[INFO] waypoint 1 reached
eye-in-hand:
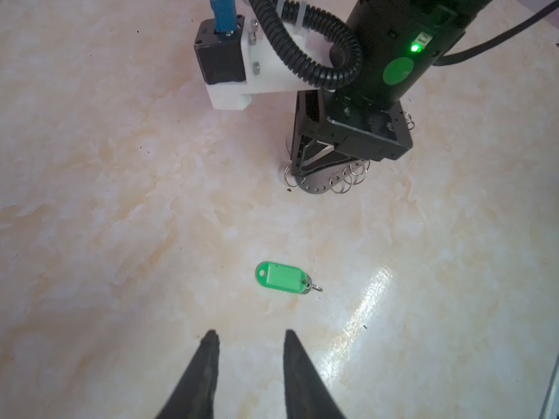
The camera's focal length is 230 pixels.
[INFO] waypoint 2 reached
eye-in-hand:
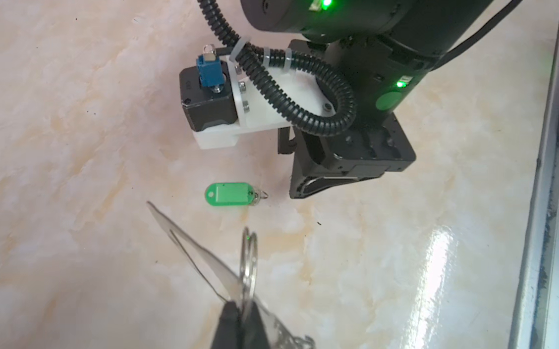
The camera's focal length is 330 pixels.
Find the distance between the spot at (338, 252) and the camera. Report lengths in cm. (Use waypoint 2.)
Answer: 32.3 centimetres.
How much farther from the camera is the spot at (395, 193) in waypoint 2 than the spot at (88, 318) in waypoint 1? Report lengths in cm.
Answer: 17.2 centimetres.
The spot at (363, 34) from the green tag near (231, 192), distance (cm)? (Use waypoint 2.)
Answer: 21.4 centimetres.
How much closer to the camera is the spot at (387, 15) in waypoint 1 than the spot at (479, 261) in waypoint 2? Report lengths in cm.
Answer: 20.5 centimetres.
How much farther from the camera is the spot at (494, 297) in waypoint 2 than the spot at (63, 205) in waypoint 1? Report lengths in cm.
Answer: 12.6 centimetres.
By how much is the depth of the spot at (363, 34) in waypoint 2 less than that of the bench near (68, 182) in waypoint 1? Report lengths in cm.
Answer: 5.5 centimetres.
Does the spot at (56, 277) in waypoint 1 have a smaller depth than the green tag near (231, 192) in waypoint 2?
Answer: Yes.
